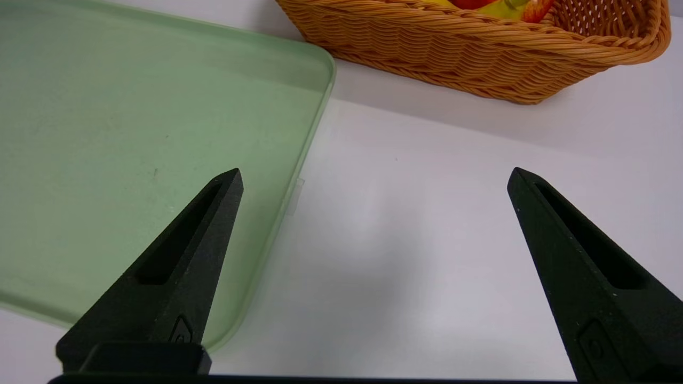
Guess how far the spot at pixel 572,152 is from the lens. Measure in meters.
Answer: 0.282 meters.
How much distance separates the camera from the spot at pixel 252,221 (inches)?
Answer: 9.7 inches.
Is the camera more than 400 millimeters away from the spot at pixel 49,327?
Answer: No.
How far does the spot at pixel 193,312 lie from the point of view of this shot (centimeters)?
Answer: 8.0 centimeters.
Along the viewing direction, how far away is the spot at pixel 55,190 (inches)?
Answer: 10.1 inches.
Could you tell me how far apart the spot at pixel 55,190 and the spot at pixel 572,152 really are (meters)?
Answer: 0.405 meters.
